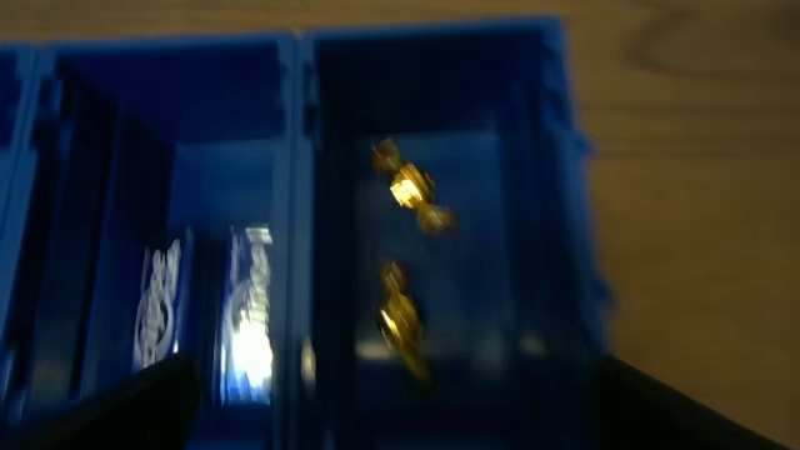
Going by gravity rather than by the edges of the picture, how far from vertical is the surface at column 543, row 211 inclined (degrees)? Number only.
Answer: 0
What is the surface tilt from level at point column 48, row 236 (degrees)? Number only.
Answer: 88
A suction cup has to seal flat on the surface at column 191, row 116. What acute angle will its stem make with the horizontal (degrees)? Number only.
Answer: 1
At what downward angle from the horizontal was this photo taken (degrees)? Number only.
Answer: 75
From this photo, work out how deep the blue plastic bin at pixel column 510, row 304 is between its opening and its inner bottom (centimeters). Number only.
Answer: 8.0
